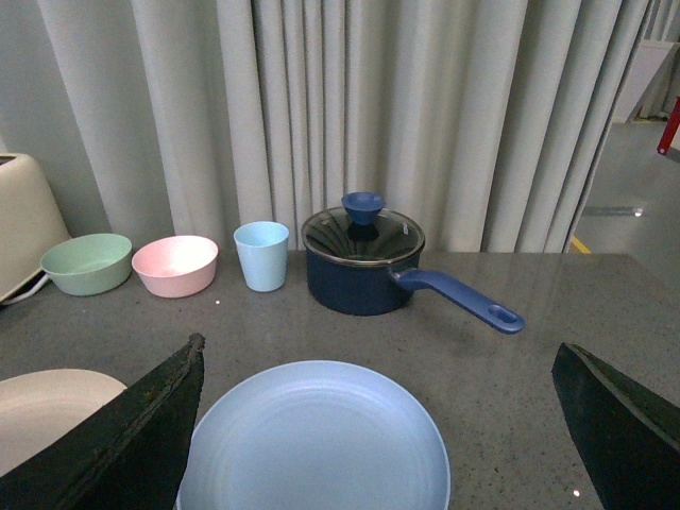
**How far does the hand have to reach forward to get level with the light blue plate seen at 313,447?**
175 millimeters

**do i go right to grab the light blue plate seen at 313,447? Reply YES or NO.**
NO

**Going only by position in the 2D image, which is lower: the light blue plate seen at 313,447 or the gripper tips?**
the light blue plate seen at 313,447

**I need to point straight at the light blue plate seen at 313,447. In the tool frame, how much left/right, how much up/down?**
33 millimeters to the left, 276 millimeters down

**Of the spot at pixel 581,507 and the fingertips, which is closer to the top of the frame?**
the fingertips

